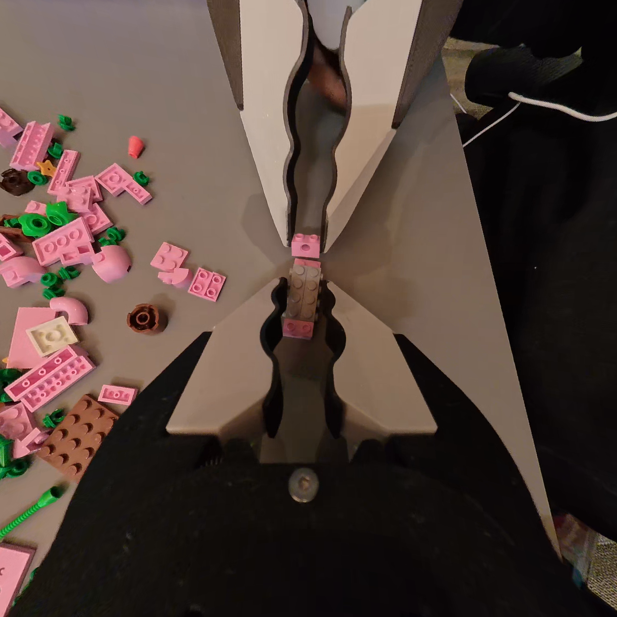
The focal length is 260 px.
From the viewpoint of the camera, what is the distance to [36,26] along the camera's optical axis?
0.616 ft

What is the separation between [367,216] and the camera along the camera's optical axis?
6.84 inches

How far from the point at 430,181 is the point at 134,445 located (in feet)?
0.708

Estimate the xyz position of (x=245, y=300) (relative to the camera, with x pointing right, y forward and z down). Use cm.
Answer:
(-3.7, 15.3, -0.5)

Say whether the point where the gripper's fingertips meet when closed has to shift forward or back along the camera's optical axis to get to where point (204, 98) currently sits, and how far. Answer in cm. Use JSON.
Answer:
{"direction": "forward", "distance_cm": 3.3}

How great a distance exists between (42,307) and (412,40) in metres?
0.214

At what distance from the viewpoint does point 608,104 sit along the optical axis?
0.478 ft

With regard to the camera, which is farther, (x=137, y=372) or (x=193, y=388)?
(x=137, y=372)

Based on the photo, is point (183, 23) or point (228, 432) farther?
point (183, 23)

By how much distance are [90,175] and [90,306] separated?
0.284ft

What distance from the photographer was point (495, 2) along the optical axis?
17.6cm

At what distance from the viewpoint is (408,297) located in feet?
0.532

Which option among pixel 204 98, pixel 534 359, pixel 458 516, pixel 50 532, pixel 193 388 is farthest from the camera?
pixel 204 98

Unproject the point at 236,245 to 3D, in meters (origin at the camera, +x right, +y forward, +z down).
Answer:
(-0.045, 0.161, -0.039)

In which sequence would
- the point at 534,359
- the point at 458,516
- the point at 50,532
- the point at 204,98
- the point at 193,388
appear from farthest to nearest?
the point at 204,98, the point at 534,359, the point at 50,532, the point at 193,388, the point at 458,516

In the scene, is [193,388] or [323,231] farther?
[323,231]

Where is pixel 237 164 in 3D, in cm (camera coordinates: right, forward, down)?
(-4.8, 17.5, -9.8)

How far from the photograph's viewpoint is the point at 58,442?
0.126m

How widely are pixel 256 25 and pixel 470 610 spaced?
6.64 inches

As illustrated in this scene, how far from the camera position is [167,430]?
0.208 feet

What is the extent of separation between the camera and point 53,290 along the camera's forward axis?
141 millimetres

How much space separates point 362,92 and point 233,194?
0.318 feet

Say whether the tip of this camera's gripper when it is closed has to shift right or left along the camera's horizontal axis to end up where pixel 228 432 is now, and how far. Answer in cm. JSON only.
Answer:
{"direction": "left", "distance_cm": 2.0}

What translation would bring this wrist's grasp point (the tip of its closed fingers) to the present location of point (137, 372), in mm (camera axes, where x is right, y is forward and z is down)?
(-92, -14, 49)

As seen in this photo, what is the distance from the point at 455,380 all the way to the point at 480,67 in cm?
37.6

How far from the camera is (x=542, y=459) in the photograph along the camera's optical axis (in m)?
0.148

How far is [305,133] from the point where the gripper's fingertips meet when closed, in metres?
0.115
